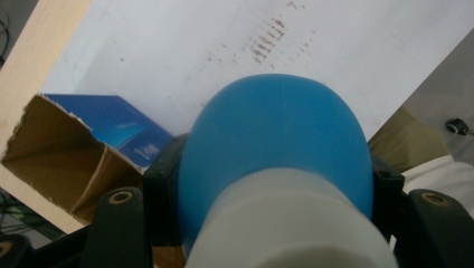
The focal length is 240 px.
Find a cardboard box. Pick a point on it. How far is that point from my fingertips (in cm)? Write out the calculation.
Where the fingertips would meet: pixel (257, 150), depth ≈ 11.4 cm
Cardboard box: pixel (86, 142), depth ≈ 42.3 cm
Ahead = object depth - fingertip depth = 42.3 - 11.4 = 30.9 cm
Right of the fingertips ≈ -27.3 cm
Down from the fingertips ≈ 0.6 cm
Distance = √(ahead² + right² + down²) = √(30.9² + (-27.3)² + 0.6²) = 41.2 cm
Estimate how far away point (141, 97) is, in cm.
42.0
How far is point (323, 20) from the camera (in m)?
0.383
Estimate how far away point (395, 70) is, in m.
0.390
